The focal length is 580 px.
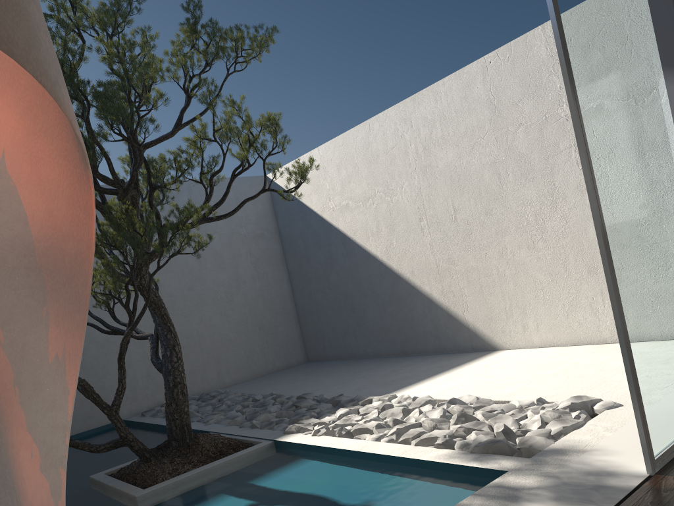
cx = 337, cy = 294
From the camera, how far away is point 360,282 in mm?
7242

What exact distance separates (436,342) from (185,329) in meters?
3.15

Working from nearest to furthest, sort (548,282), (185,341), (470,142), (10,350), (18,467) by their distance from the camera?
1. (18,467)
2. (10,350)
3. (548,282)
4. (470,142)
5. (185,341)

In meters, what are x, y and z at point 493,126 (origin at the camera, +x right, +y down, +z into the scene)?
(1.46, -1.57, 5.43)

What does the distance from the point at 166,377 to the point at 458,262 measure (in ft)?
10.7

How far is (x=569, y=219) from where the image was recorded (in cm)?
502

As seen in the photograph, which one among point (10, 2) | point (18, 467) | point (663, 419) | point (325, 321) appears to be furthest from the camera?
point (325, 321)

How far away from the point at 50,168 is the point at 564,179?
5229 mm

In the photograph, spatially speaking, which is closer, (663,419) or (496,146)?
(663,419)

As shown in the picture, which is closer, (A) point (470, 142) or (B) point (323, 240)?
(A) point (470, 142)

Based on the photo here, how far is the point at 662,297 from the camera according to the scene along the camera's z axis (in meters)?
2.50

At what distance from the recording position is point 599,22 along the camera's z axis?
8.08 ft

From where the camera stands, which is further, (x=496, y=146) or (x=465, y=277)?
(x=465, y=277)

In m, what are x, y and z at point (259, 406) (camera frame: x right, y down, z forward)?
(-0.74, 1.06, 5.55)

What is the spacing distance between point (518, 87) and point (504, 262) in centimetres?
158

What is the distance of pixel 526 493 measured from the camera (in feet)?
7.64

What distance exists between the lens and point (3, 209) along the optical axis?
32 centimetres

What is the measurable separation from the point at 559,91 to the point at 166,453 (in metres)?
4.23

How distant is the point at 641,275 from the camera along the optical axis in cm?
241

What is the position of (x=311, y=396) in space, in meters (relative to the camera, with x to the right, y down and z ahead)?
(-0.24, 0.94, 5.40)

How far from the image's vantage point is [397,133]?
6.34m

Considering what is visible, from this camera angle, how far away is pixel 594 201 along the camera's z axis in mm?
2219

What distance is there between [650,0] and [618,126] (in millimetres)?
807
